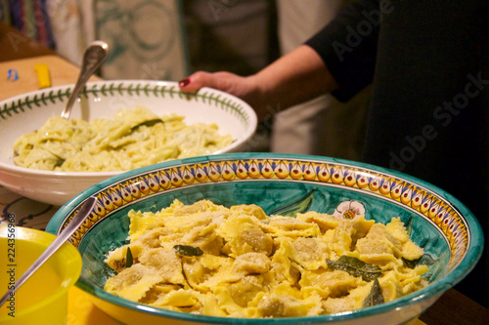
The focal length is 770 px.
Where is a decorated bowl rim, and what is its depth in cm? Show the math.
Position in the image: (310, 319)
Endpoints: (46, 228), (480, 252)
Span in the image = √((480 − 46)² + (252 − 228)²) = 435 px
Real span ≈ 33.2 cm
Depth = focal length × real span / span in the image = 770 × 33.2 / 435 = 58.8 cm
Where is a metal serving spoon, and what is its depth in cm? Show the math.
Position in the image: (87, 70)
Endpoints: (63, 116), (103, 41)
Span in the image = √((103 − 63)² + (116 − 41)²) = 85 px
Real span ≈ 13.1 cm
Depth = focal length × real span / span in the image = 770 × 13.1 / 85 = 118.7 cm
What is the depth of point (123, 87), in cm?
116.1
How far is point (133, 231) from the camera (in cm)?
72.7
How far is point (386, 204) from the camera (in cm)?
74.0
